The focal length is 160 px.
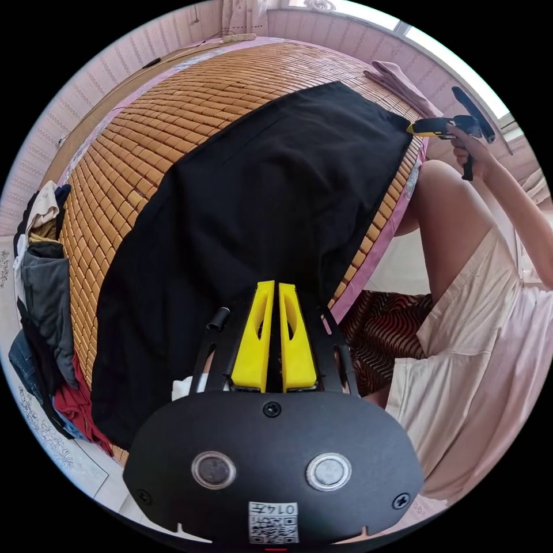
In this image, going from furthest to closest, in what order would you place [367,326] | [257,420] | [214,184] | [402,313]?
[367,326] → [402,313] → [214,184] → [257,420]

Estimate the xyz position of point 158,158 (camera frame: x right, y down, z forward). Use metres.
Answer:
(-0.235, -0.243, 0.206)

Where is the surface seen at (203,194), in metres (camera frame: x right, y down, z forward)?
(-0.095, -0.110, 0.175)

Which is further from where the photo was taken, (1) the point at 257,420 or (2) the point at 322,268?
(2) the point at 322,268

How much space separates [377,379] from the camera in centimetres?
32.3

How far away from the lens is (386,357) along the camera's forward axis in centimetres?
32.9

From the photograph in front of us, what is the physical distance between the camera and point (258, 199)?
0.19 metres

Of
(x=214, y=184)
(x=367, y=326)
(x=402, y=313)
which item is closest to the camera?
(x=214, y=184)

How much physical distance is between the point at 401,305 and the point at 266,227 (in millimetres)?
396

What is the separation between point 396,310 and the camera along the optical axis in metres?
0.36

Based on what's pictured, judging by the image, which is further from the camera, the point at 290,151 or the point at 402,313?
the point at 402,313

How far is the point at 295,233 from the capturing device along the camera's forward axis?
19.7 centimetres

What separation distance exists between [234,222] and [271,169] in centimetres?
9.1

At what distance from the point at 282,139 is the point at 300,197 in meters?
0.11

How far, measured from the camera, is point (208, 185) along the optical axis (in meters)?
0.18

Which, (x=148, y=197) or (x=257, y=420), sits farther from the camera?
(x=148, y=197)

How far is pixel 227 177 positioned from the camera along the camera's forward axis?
7.28 inches

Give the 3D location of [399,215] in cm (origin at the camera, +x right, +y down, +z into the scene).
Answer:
(25.0, -13.9, 26.2)

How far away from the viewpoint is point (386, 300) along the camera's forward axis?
16.48 inches

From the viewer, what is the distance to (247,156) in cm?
18.7

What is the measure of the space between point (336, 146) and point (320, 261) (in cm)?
19.8

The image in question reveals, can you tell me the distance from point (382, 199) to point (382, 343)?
351 millimetres

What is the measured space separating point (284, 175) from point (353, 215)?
4.38 inches
